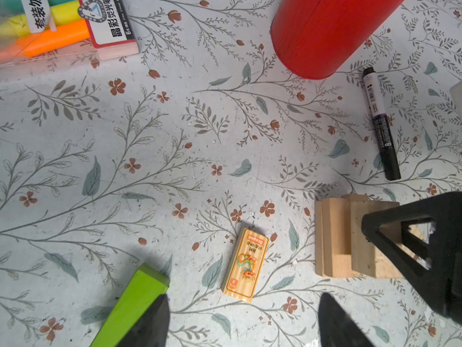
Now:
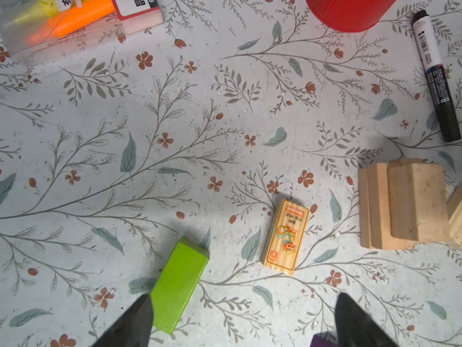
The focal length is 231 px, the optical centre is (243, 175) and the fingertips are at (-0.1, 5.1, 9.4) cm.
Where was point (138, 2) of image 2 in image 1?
[114, 33]
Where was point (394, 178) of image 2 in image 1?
[355, 213]
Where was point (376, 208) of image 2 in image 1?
[329, 238]
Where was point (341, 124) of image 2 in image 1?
[300, 159]
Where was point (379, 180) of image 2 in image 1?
[333, 212]
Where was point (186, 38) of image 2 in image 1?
[160, 70]
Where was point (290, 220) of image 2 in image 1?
[251, 248]
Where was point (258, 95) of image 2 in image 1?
[227, 128]
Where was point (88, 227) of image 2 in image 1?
[41, 252]
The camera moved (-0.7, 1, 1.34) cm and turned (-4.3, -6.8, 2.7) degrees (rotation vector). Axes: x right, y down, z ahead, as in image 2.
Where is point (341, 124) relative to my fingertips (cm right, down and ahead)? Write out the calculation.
Match in image 1: (300, 159)
Lens distortion: small, but non-square pixels can throw off triangulation
Depth by eye ≈ 25.1 cm
Right of the camera ≈ 10.6 cm
Down from the camera ≈ -5.2 cm
From the fingertips = (right, down, depth) - fingertips = (10.6, -5.2, 25.1) - (-0.1, 5.1, 9.4) = (10.7, -10.3, 15.7) cm
Would closing now pinch that exact spot? no
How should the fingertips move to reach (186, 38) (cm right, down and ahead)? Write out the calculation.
Match in image 1: (160, 70)
Lens distortion: small, but non-square pixels can throw off triangulation
Depth by eye ≈ 24.0 cm
Right of the camera ≈ -6.0 cm
Down from the camera ≈ -13.3 cm
From the fingertips = (right, down, depth) - fingertips = (-6.0, -13.3, 24.0) - (-0.1, 5.1, 9.4) = (-5.9, -18.4, 14.6) cm
Would closing now pinch that exact spot? no
